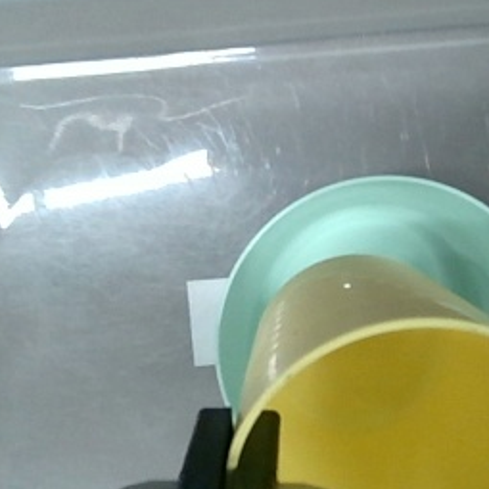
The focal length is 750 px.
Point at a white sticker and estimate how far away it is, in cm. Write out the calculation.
Pixel: (206, 294)
Endpoints: (207, 280), (207, 365)
Size in the image = 365 - 280 = 85 px
Physical size ≈ 3.5 cm
Distance = focal length · physical size / size in the image = 750 · 3.5 / 85 = 30.9 cm
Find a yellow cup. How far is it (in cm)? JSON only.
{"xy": [415, 405], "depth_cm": 22.2}
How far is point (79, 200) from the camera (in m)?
0.306
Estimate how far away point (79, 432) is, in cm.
31.2
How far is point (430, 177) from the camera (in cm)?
30.2
